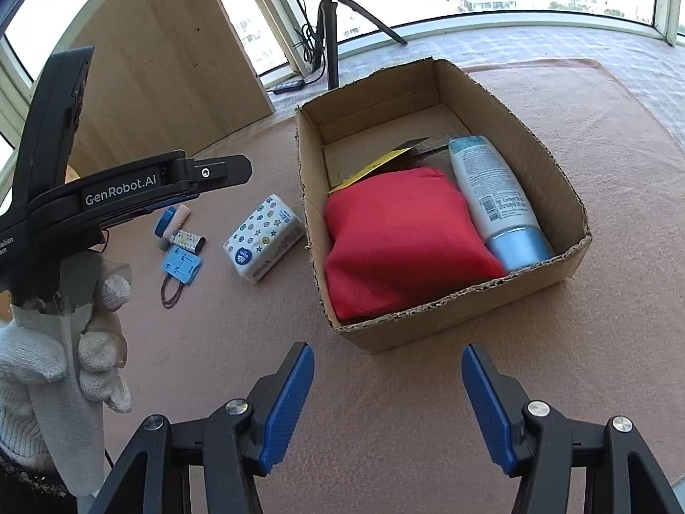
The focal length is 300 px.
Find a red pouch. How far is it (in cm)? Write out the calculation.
Pixel: (408, 245)
Edges: (325, 262), (470, 218)
Size in the image = √((470 - 325)² + (262 - 218)²) = 152 px
Real size ≈ 9.7 cm
Depth = focal length × real size / size in the image = 300 × 9.7 / 152 = 19.1 cm
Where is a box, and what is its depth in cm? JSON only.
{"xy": [353, 123], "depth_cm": 31.9}
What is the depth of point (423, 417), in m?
0.18
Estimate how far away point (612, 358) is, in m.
0.16
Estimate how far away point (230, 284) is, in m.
0.28
